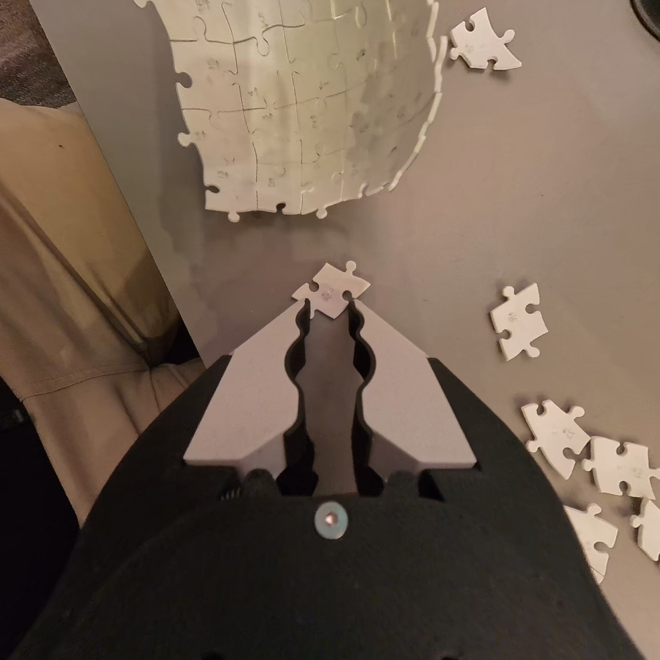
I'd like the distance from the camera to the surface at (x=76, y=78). 0.168 metres
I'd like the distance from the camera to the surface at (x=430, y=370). 0.089 metres
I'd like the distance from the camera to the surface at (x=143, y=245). 0.248 metres
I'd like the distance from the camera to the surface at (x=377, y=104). 0.123 metres
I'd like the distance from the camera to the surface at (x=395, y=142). 0.116 metres
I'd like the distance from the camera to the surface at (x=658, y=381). 0.146 metres
